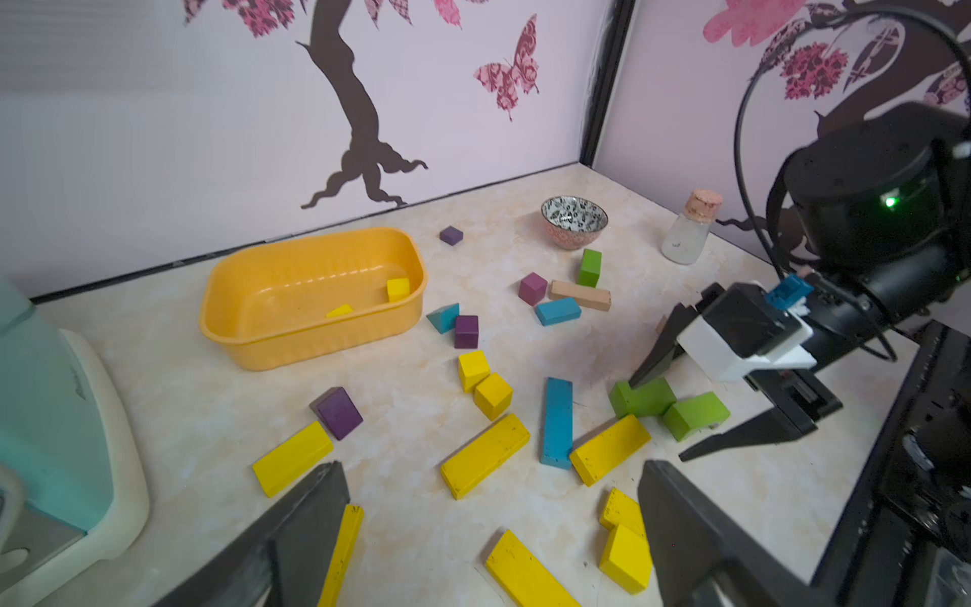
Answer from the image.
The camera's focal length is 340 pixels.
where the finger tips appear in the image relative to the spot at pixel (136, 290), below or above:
below
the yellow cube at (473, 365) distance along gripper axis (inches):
9.6
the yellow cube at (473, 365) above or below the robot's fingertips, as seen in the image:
above
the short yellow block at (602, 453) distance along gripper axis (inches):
6.5
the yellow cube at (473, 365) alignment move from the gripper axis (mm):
left: 18 / down: 156
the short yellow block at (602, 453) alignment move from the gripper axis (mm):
right: 109 / down: 193
